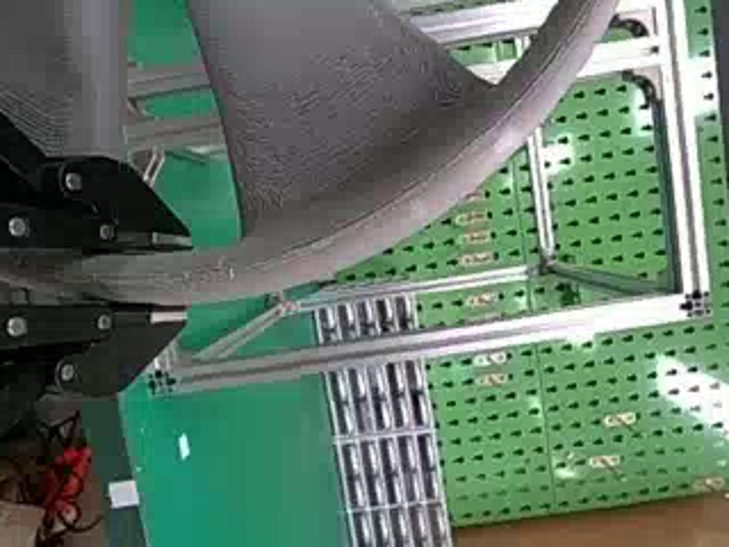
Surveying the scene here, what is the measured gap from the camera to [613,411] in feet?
3.941

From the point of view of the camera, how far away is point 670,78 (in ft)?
1.124

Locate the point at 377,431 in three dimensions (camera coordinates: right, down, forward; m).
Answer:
(0.028, 0.350, 1.082)

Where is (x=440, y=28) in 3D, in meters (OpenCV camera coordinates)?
(0.056, -0.179, 0.356)

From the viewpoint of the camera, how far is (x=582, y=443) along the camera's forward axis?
3.980ft

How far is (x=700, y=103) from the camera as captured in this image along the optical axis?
1125 mm

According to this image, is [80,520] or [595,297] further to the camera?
[595,297]

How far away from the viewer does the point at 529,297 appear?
3.908ft

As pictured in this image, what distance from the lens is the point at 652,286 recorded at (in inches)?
16.37

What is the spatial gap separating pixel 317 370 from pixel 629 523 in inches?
45.75

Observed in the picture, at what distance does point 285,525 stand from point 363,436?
1.397 feet

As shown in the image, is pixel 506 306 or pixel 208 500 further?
pixel 506 306

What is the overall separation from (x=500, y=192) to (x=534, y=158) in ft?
1.505

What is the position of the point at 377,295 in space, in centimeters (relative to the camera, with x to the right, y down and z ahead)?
(2.0, 3.4, 76.6)

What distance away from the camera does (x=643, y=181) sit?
114.9cm

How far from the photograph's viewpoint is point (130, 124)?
38.6 centimetres

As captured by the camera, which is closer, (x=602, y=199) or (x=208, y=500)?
(x=208, y=500)

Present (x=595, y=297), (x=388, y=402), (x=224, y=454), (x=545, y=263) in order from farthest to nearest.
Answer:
1. (x=595, y=297)
2. (x=388, y=402)
3. (x=545, y=263)
4. (x=224, y=454)

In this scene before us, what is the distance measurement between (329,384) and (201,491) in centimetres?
64.0

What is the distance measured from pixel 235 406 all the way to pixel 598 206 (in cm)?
97.5

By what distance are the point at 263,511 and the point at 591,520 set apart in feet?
3.180

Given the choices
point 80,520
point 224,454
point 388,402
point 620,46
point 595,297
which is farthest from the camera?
point 595,297

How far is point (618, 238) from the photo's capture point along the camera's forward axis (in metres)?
1.165
